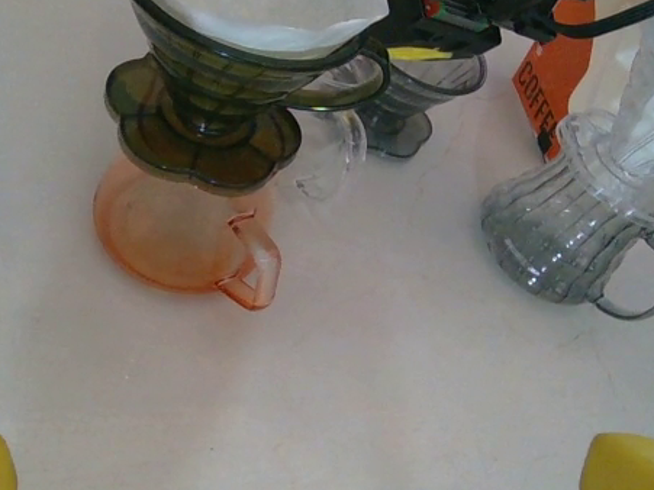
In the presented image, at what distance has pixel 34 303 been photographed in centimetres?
28.5

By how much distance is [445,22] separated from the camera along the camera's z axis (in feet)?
0.936

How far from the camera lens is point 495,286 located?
16.69 inches

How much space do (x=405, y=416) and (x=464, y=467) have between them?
4.4 centimetres

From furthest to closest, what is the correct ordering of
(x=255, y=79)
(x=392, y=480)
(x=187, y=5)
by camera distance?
(x=392, y=480)
(x=255, y=79)
(x=187, y=5)

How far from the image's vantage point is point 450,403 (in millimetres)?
353

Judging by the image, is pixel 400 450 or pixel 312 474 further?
pixel 400 450

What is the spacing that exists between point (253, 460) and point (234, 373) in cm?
4.7

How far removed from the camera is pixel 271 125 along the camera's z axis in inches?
11.39

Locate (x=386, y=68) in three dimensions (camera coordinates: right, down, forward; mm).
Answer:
(26, -77, 251)

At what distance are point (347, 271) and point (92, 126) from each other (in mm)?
191

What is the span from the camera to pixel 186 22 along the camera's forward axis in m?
0.189

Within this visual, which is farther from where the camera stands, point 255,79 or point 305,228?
point 305,228

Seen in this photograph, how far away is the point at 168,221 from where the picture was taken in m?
0.335

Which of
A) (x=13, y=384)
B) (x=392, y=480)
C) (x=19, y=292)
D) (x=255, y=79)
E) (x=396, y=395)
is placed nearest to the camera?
(x=255, y=79)

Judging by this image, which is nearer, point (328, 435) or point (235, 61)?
point (235, 61)

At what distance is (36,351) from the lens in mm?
274

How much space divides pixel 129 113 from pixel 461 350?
0.252 m

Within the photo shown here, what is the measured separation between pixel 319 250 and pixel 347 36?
0.189 metres

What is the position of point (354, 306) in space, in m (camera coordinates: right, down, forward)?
(0.017, 0.039, 0.365)

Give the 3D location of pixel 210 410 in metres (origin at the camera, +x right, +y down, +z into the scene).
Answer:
(-0.060, 0.086, 0.292)

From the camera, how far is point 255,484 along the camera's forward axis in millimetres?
281

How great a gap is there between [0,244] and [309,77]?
19.7cm
